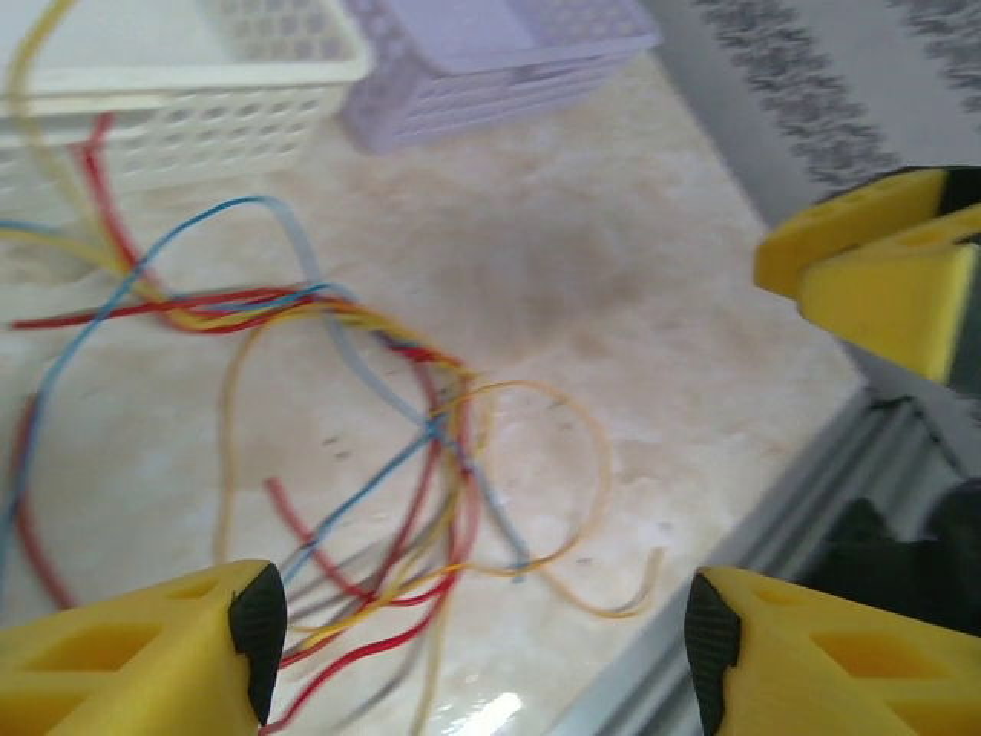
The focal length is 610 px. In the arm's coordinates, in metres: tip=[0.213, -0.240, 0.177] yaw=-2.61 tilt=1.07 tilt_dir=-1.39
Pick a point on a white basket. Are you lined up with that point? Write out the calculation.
White basket: at (216, 88)
Going straight down, the gripper lands at: (238, 659)
Offset right in the image ≈ -0.063 m
Offset up in the image ≈ 0.180 m
Image right, in the arm's axes = (cos(yaw), sin(yaw)) = (cos(-2.61), sin(-2.61)) = (-0.862, -0.507)
Image up, in the arm's axes = (-sin(yaw), cos(yaw)) = (0.507, -0.862)
Move = offset right × image right + offset up × image up = -0.063 × (-0.862, -0.507) + 0.180 × (0.507, -0.862) = (0.146, -0.123) m
Goal = tip + move = (0.213, -0.240) + (0.146, -0.123) = (0.359, -0.363) m
Distance to move = √(0.146² + (-0.123)²) = 0.191 m
Lined up (within 0.02 m)? 0.191 ≥ 0.02, so no
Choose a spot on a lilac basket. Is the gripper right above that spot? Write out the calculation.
Lilac basket: at (465, 65)
Going straight down, the gripper lands at: (238, 659)
Offset right in the image ≈ 0.036 m
Offset up in the image ≈ 0.265 m
Image right, in the arm's axes = (cos(yaw), sin(yaw)) = (cos(-2.61), sin(-2.61)) = (-0.862, -0.507)
Image up, in the arm's axes = (-sin(yaw), cos(yaw)) = (0.507, -0.862)
Move = offset right × image right + offset up × image up = 0.036 × (-0.862, -0.507) + 0.265 × (0.507, -0.862) = (0.103, -0.247) m
Goal = tip + move = (0.213, -0.240) + (0.103, -0.247) = (0.316, -0.487) m
Distance to move = √(0.103² + (-0.247)²) = 0.268 m
Lined up (within 0.02 m)? 0.268 ≥ 0.02, so no
